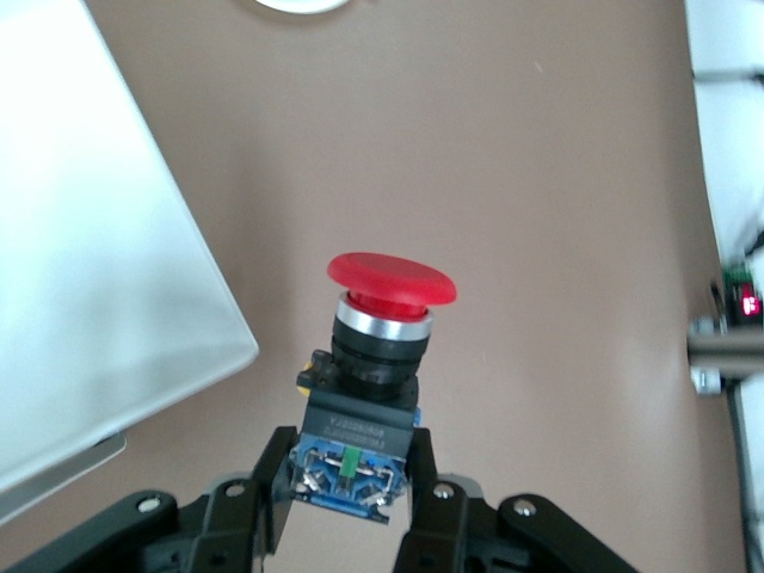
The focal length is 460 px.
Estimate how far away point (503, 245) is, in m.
0.479
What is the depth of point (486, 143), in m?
0.490
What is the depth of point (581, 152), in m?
0.508
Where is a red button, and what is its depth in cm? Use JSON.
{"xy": [388, 287], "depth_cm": 12.9}
